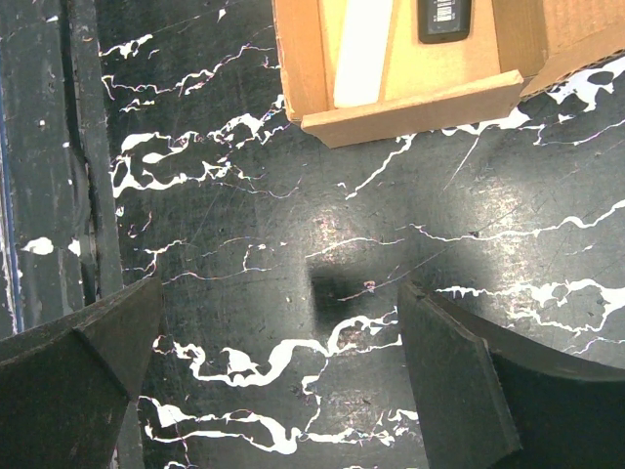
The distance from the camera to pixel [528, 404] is 6.7 cm.
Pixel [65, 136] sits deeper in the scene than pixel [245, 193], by 4.9 cm.
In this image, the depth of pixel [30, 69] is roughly 31.1 cm.
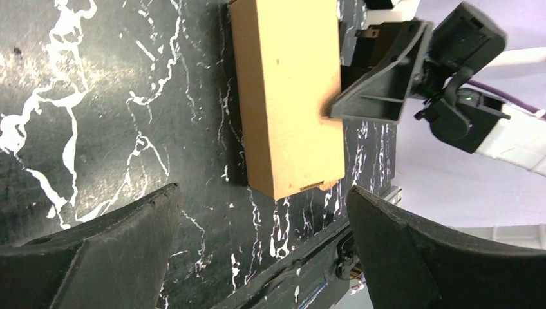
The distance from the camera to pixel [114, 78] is 18.8 cm.
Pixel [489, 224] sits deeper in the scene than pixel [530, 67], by 9.8 cm.
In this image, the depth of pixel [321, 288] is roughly 45.7 cm.
